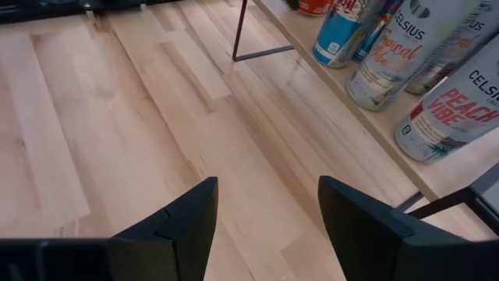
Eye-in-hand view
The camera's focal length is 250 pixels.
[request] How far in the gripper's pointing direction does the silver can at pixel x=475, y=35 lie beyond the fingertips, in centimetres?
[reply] Roughly 16.4 centimetres
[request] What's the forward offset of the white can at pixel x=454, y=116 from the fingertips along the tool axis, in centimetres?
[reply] Roughly 12.0 centimetres
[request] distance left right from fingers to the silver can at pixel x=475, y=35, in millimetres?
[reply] 206 millimetres right
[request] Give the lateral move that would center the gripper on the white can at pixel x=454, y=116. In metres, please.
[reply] 0.172 metres right
